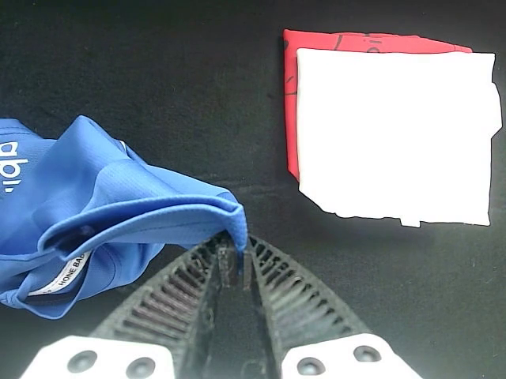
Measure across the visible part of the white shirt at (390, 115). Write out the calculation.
Physical size ≈ 16.5 cm
Endpoints: (386, 217), (394, 34)
Size in pixels = √((394 - 386)² + (217 - 34)²) = 183 px
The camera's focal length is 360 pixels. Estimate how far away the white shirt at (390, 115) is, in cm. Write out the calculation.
Distance from the camera = focal length · physical size / size in pixels = 360 · 16.5 / 183 = 32.5 cm
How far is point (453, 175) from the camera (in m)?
0.296
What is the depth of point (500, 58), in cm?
36.3
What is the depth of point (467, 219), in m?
0.294
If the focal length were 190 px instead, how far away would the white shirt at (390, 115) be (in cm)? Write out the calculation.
Distance from the camera = focal length · physical size / size in pixels = 190 · 16.5 / 183 = 17.1 cm
